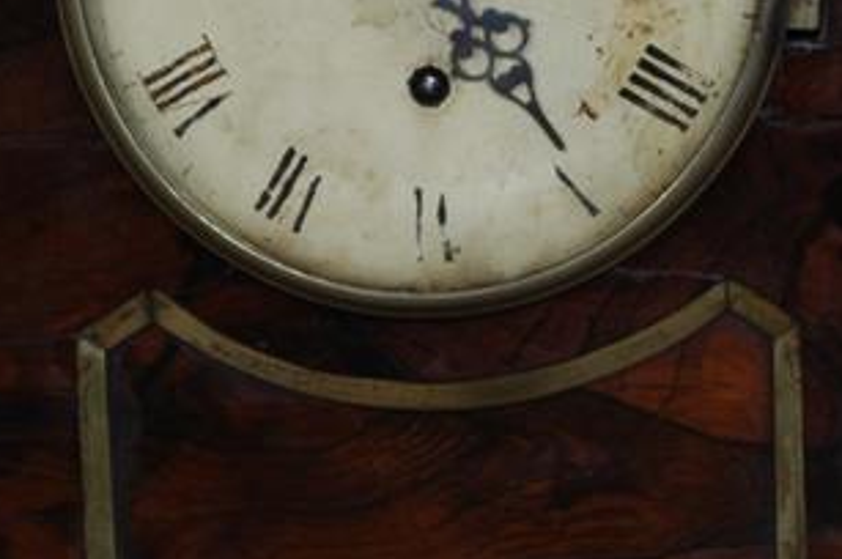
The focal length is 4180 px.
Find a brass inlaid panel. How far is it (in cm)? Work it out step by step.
Location: (445, 398)
Endpoints: (83, 486), (802, 475)
Size in pixels = sqrt((802 - 83)^2 + (486 - 475)^2) = 719 px
Real size ≈ 19.2 cm
Distance = focal length * real size / size in pixels = 4180 * 19.2 / 719 = 111.6 cm
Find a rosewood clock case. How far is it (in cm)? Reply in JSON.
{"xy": [500, 456], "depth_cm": 111.8}
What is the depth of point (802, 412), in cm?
111.5
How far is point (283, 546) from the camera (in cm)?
112.2
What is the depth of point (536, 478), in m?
1.118
